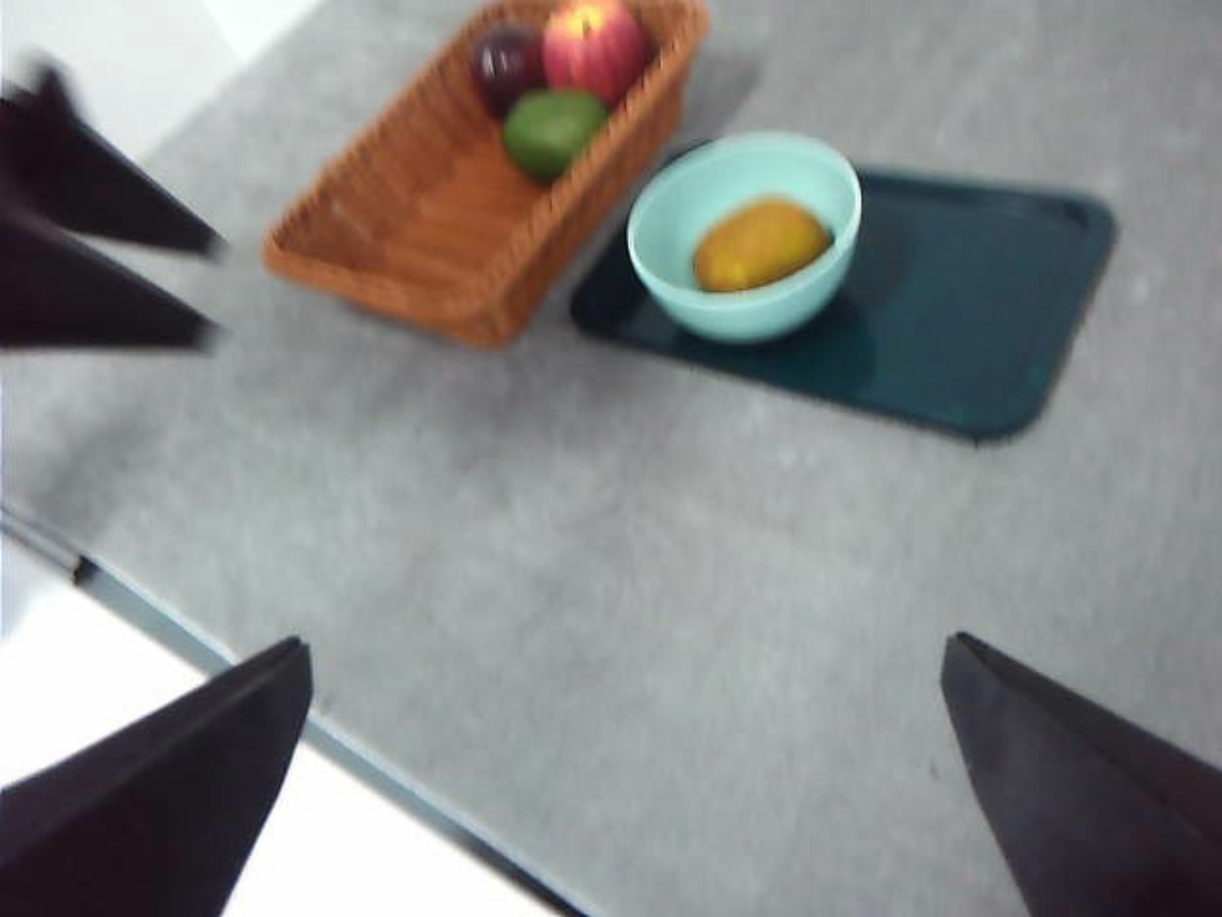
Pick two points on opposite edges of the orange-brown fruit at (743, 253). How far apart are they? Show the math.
Real span ≈ 6.9 cm
Opposite edges: (697, 279), (814, 214)
Span in the image = sqrt((814 - 697)^2 + (279 - 214)^2) = 134 px
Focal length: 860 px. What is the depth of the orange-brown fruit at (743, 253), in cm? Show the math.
Depth = focal length * real span / span in the image = 860 * 6.9 / 134 = 44.3 cm
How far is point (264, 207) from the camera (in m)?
0.69
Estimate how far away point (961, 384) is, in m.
0.41
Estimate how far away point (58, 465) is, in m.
0.57
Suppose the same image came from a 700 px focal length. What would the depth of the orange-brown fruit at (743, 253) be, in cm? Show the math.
Depth = focal length * real span / span in the image = 700 * 6.9 / 134 = 36.0 cm
